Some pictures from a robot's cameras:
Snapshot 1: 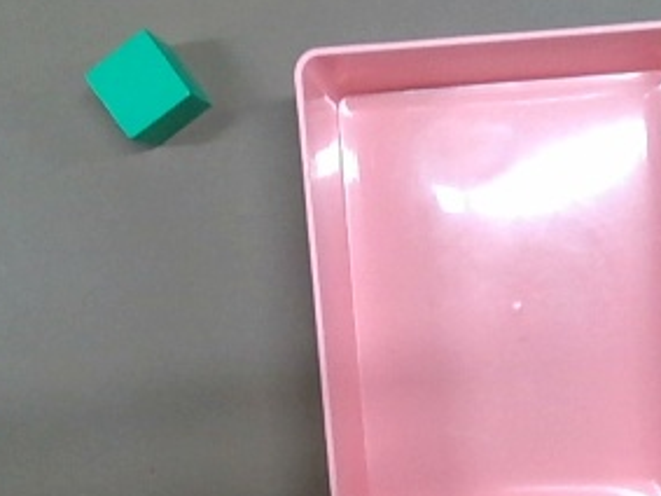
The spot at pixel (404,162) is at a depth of 0.614 meters.
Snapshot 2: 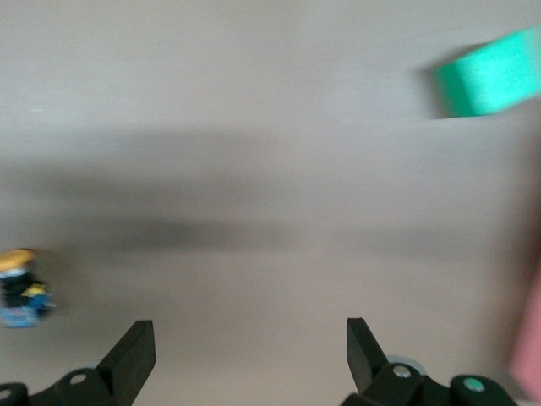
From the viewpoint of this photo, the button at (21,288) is 0.339 meters away.
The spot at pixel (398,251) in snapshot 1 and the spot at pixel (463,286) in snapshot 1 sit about 0.050 meters from each other.
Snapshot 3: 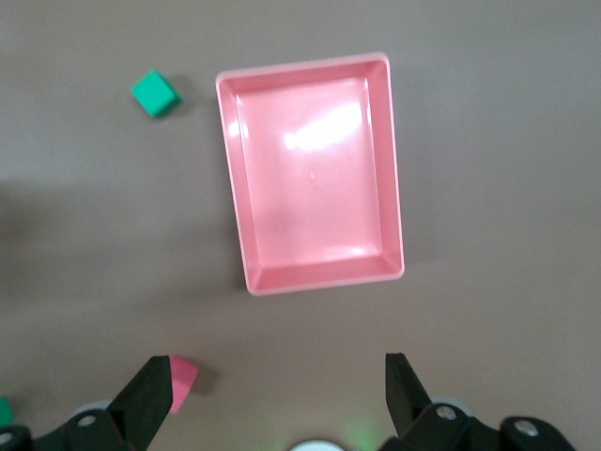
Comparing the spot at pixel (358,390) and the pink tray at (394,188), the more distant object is the spot at pixel (358,390).
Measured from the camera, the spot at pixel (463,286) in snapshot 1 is 0.610 meters away.
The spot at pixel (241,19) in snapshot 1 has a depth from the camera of 0.628 meters.
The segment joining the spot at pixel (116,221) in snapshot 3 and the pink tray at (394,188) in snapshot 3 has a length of 0.473 meters.
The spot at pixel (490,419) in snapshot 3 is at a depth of 0.716 meters.
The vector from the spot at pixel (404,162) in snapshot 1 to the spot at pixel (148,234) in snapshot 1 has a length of 0.183 meters.
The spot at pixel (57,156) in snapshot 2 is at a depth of 0.328 meters.
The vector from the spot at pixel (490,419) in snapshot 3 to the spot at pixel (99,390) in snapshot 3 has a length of 0.770 meters.
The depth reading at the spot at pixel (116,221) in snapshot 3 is 0.632 meters.
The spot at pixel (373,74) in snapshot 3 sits 0.558 meters from the camera.
